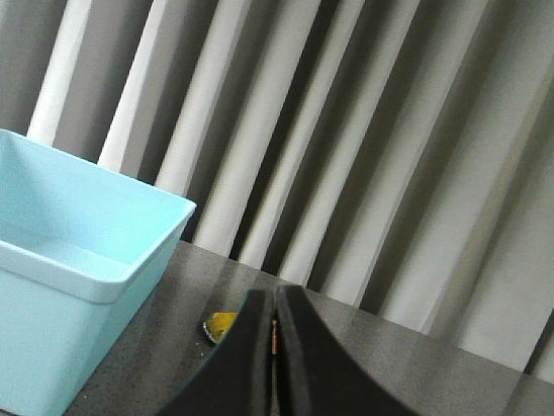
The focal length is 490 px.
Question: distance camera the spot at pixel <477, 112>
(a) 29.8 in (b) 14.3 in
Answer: (a) 29.8 in

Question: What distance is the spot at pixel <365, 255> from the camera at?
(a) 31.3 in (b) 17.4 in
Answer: (a) 31.3 in

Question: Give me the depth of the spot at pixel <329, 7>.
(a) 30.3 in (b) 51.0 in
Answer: (a) 30.3 in

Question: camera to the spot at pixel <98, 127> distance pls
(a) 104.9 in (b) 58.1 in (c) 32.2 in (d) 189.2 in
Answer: (c) 32.2 in

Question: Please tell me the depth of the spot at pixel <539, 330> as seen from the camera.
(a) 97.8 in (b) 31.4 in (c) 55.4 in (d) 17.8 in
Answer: (b) 31.4 in

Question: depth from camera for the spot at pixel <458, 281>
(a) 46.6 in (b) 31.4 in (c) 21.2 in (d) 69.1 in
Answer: (b) 31.4 in

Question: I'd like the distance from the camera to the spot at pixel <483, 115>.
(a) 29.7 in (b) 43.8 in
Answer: (a) 29.7 in

